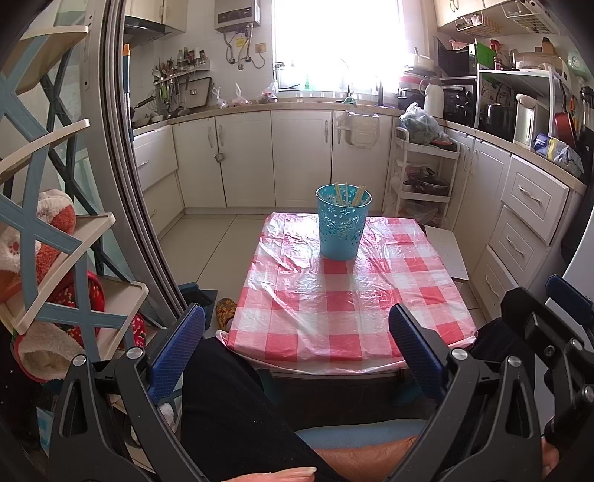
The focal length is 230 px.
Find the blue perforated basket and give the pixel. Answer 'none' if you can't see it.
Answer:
(343, 222)
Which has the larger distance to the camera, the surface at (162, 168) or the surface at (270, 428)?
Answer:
The surface at (162, 168)
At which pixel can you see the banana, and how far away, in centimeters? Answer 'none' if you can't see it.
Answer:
none
